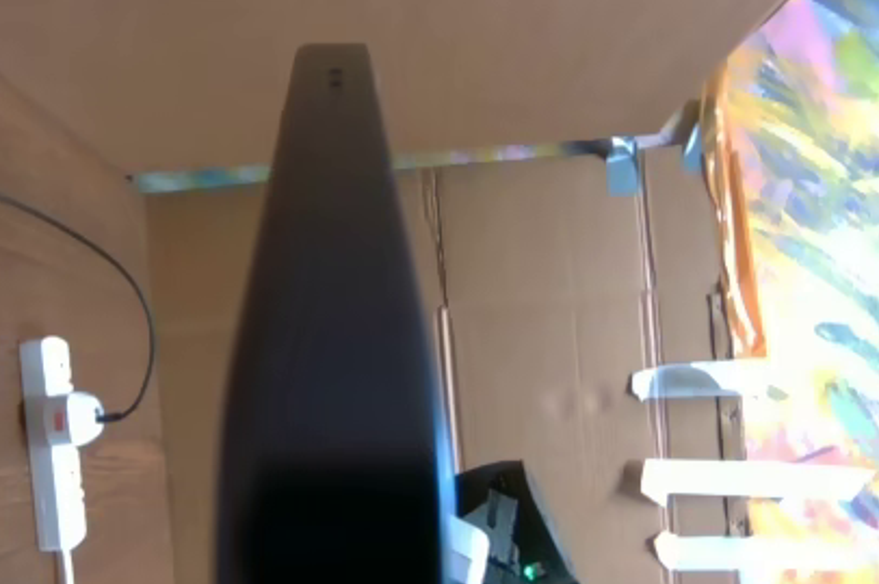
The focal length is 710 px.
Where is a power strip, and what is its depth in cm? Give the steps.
Location: (66, 425)
Endpoints: (55, 338), (76, 544)
Size in the image = sqrt((76 - 55)^2 + (544 - 338)^2) = 207 px
Physical size ≈ 20.7 cm
Depth = focal length * physical size / size in the image = 710 * 20.7 / 207 = 71.0 cm
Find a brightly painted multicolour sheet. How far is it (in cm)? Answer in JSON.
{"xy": [877, 107], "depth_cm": 103.6}
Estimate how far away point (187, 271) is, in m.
1.09
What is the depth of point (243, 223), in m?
1.08
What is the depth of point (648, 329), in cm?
105.0
